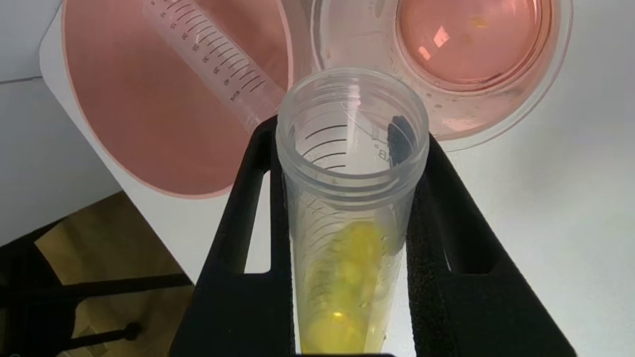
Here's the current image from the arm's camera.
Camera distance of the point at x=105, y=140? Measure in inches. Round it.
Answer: approximately 10 inches
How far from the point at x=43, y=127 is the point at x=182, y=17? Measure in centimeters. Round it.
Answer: approximately 33 centimeters
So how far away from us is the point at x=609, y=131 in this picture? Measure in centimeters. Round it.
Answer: approximately 23 centimeters
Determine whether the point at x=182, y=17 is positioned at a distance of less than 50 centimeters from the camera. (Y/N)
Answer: Y
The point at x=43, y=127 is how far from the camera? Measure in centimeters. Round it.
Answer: approximately 49 centimeters
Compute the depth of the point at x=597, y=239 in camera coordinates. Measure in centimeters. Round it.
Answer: approximately 25 centimeters
